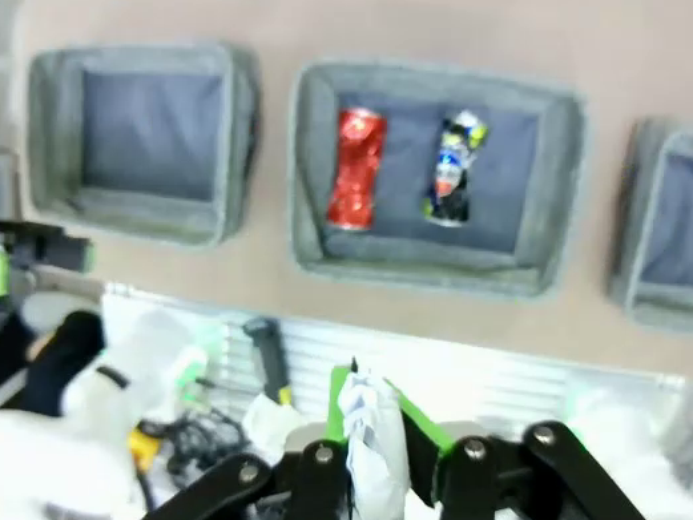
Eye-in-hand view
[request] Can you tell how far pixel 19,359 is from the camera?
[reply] The estimated depth of pixel 19,359 from the camera is 160.1cm.
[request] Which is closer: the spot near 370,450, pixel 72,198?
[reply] Between the spot near 370,450 and pixel 72,198, the one closer to the camera is the spot near 370,450.
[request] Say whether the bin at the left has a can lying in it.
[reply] No, it's empty.
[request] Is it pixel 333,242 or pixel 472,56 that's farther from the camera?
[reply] Of the pair pixel 333,242 and pixel 472,56, the one farther out is pixel 333,242.
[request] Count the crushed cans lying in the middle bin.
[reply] There are two crushed cans in the middle bin.
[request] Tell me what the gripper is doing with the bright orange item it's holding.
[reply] The item in the gripper is white, not orange; it's just being held.
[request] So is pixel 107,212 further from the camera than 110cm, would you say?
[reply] No
